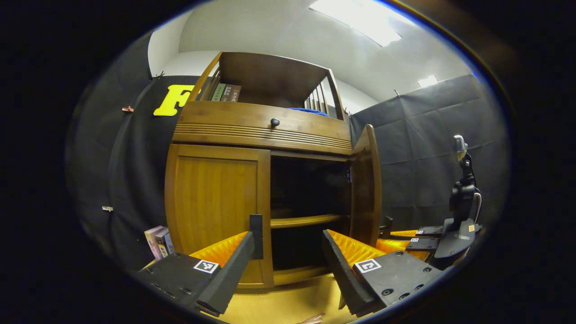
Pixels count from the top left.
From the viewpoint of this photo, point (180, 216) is 26.6 cm away.
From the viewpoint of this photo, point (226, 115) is 36.0 cm away.
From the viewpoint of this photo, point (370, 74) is 169.7 cm away.
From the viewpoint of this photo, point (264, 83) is 73.7 cm away.
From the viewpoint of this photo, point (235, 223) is 31.4 cm away.
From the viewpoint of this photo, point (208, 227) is 28.9 cm away.
